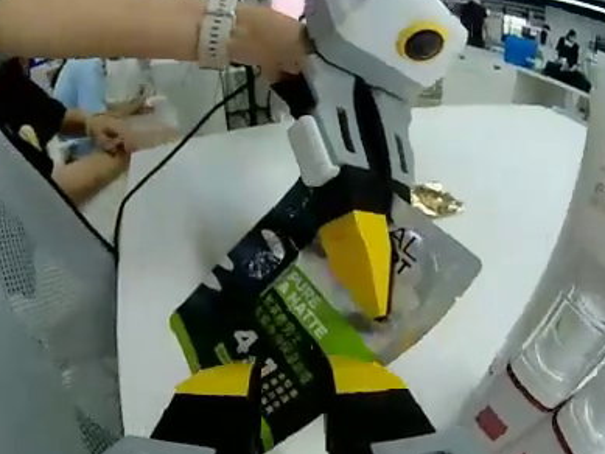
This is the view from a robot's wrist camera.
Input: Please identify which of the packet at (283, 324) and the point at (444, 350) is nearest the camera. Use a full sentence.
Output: The nearer to the camera, of the packet at (283, 324) and the point at (444, 350), is the packet at (283, 324).
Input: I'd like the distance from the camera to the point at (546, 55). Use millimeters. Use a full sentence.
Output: In this image, the depth of the point at (546, 55) is roughly 1828 millimeters.
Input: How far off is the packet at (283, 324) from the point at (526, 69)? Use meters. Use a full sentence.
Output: The vector from the point at (526, 69) to the packet at (283, 324) has a length of 2.715 meters.
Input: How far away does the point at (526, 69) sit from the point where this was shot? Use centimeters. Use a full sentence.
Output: The camera is separated from the point at (526, 69) by 185.5 centimeters.
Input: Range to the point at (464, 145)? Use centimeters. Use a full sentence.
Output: The range from the camera to the point at (464, 145) is 48.1 centimeters.
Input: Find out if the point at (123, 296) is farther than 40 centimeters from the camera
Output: No.
